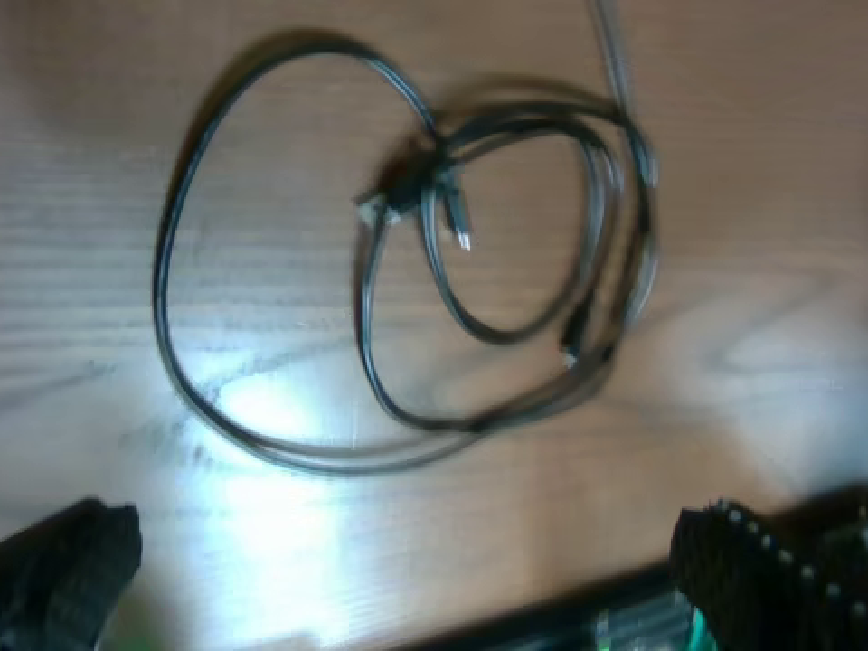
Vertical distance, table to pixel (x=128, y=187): 0.0 centimeters
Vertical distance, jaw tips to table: 15.0 centimeters
